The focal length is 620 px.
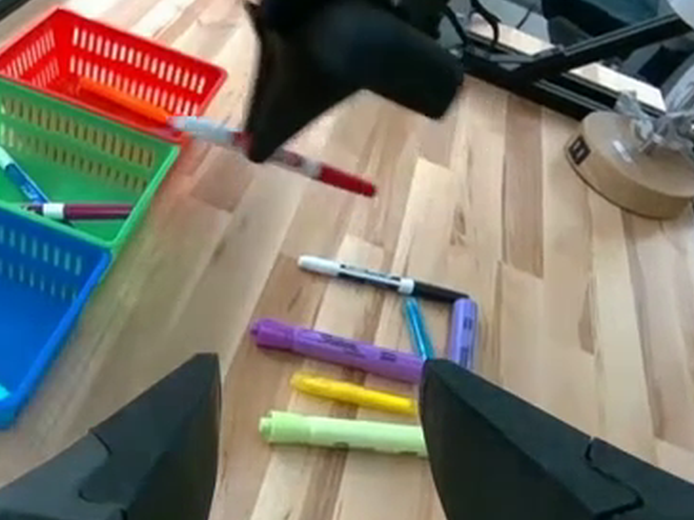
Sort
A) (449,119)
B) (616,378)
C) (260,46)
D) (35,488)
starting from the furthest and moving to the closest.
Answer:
(449,119) → (616,378) → (260,46) → (35,488)

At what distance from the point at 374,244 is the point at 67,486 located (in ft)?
1.518

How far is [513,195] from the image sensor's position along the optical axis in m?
0.634

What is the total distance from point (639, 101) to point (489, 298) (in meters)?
0.405

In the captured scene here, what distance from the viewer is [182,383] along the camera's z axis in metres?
0.089

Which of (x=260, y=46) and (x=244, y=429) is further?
(x=244, y=429)

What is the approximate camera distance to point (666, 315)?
58.8 cm

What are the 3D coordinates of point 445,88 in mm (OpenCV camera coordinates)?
(40, -72, 270)

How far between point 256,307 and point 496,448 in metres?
0.359

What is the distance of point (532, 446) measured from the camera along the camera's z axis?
0.247 feet

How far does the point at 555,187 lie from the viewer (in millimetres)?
671

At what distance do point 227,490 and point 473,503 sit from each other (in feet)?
0.921

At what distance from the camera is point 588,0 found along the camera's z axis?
199.2 cm

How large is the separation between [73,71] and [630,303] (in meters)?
0.531

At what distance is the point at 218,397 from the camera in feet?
0.312

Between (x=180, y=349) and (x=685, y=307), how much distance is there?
0.472 metres

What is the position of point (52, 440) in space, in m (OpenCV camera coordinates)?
(-0.162, 0.100, 0.319)

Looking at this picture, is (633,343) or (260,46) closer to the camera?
(260,46)

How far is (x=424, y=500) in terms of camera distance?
0.378 metres

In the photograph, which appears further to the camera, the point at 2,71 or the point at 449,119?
the point at 449,119

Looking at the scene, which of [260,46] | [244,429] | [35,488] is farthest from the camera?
[244,429]

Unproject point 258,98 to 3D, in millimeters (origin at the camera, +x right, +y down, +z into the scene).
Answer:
(-49, -88, 336)

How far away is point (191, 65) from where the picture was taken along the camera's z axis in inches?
19.75
